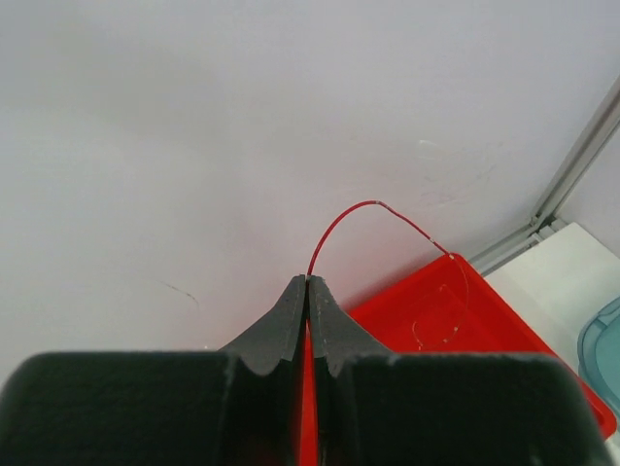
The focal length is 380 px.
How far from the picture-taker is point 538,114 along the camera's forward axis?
458mm

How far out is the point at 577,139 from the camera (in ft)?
1.884

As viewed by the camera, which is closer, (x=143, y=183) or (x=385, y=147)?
(x=143, y=183)

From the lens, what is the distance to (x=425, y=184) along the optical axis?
17.46 inches

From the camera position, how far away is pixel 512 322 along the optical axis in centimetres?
53.3

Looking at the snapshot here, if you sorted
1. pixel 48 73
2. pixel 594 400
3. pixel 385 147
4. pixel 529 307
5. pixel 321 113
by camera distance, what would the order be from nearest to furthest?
pixel 48 73 → pixel 321 113 → pixel 385 147 → pixel 594 400 → pixel 529 307

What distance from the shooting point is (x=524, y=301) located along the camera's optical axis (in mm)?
619

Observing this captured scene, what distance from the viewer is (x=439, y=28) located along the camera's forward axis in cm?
28.6

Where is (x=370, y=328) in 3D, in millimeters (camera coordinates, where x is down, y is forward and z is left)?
(153, 602, -93)

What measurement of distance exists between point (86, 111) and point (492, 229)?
0.652m

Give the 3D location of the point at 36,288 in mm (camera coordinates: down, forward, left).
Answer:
(41, 274, 203)

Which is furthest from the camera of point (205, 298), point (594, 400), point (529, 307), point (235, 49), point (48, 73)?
point (529, 307)

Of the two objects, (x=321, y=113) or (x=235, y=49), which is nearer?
(x=235, y=49)

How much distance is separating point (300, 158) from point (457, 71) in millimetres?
158

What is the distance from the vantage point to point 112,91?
206mm

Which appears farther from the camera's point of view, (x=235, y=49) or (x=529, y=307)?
(x=529, y=307)

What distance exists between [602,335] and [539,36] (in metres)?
0.398

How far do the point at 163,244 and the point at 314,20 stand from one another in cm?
19.9

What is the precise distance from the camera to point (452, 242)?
2.057 feet

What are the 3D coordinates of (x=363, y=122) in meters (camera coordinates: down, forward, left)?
(-0.092, 0.318, -0.043)

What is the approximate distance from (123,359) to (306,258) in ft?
1.310

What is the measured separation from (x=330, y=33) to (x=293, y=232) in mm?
189

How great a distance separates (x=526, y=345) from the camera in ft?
1.725
